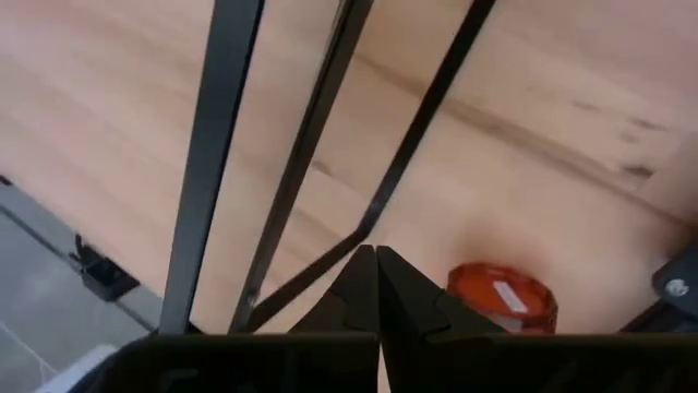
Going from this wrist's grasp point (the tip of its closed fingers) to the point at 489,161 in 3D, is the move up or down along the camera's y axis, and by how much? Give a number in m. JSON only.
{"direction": "up", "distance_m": 0.043}

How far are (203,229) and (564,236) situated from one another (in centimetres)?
22.3

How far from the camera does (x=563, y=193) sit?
218 millimetres

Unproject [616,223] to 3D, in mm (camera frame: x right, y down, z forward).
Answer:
(165, 15, 213)

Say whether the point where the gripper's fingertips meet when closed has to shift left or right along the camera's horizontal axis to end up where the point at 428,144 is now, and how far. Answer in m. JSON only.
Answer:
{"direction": "right", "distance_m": 0.046}

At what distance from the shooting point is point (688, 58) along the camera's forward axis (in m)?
0.17

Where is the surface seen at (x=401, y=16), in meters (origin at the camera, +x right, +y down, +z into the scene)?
(0.035, -0.113, 0.220)

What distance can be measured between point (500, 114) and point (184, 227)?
19.3 cm

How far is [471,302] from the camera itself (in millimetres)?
213

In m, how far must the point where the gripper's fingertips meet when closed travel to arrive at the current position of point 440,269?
0.18

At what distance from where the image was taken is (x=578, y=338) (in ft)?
0.12

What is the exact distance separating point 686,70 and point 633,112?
1.06 inches

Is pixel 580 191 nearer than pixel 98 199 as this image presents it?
Yes

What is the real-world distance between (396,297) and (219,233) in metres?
0.31

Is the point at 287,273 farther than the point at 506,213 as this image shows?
Yes

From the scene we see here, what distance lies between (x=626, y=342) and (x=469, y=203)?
8.53 inches

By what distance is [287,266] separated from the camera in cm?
33.8

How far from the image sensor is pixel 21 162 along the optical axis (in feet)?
1.58

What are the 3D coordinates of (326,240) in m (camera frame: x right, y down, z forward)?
(-0.016, 0.036, 0.307)

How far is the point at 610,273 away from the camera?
0.22m

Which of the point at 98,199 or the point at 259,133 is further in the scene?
the point at 98,199

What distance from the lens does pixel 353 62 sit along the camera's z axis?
242 millimetres

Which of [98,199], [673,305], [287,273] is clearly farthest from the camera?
[98,199]

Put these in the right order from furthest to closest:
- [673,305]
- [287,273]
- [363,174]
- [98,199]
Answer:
[98,199] > [287,273] > [363,174] > [673,305]

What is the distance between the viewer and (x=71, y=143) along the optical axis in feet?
1.36

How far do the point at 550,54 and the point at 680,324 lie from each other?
170mm

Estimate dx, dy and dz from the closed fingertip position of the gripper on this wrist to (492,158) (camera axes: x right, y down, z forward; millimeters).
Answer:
(84, -44, 119)
